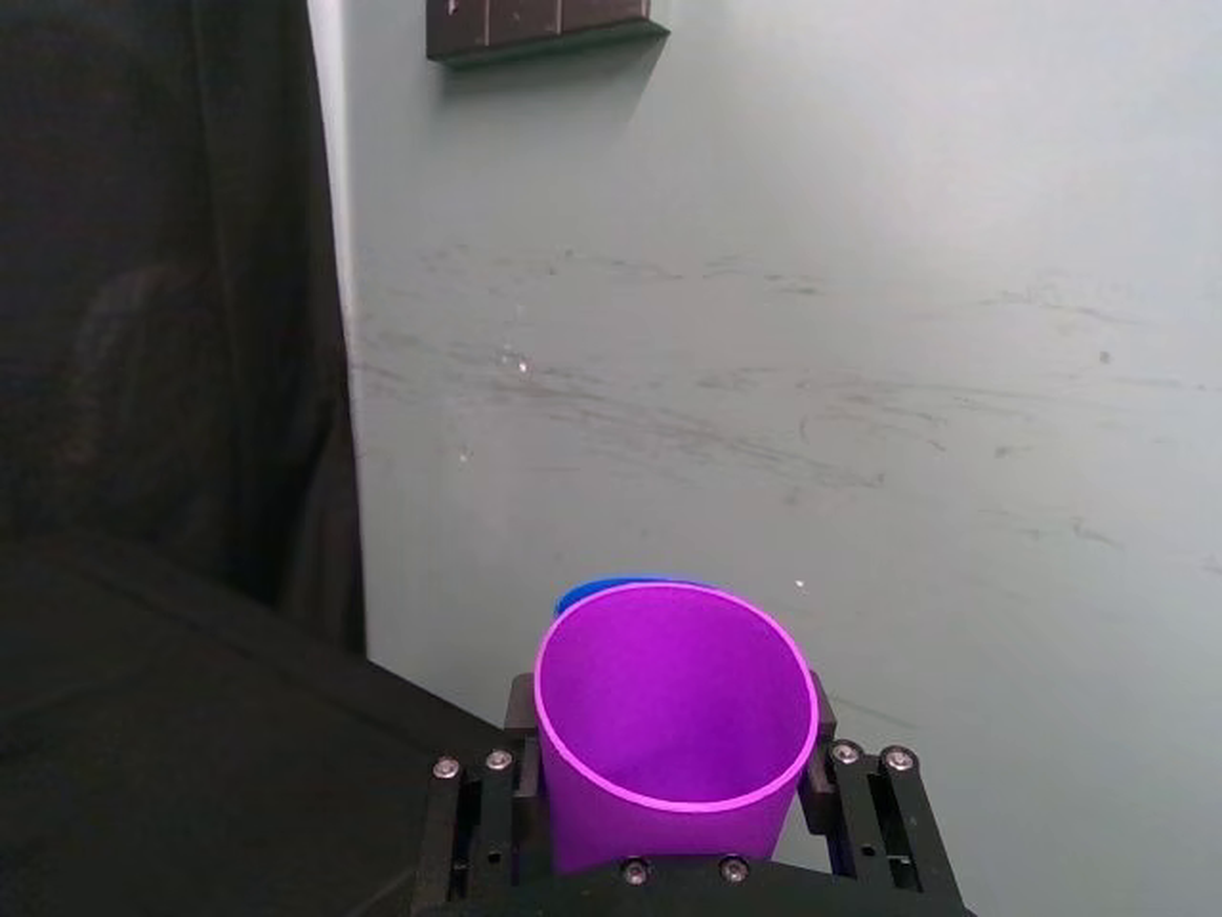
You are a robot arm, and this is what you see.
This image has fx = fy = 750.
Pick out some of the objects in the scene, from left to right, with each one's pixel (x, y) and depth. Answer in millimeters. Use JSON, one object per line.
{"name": "black cloth", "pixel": [172, 746], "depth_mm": 428}
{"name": "black cloth", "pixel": [174, 373], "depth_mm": 789}

